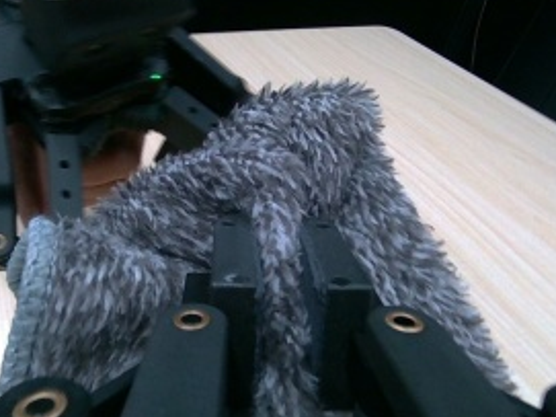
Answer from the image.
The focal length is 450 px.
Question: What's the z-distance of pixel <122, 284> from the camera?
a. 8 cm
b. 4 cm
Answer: a

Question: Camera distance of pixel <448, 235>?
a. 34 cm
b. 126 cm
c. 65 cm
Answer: a

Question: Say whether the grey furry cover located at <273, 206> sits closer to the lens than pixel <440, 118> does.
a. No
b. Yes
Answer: b

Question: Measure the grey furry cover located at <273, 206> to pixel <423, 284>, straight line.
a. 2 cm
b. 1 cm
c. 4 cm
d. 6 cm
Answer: c

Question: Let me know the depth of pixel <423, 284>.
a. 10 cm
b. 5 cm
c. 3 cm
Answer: a

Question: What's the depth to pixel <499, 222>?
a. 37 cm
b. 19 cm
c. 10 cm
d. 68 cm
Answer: a

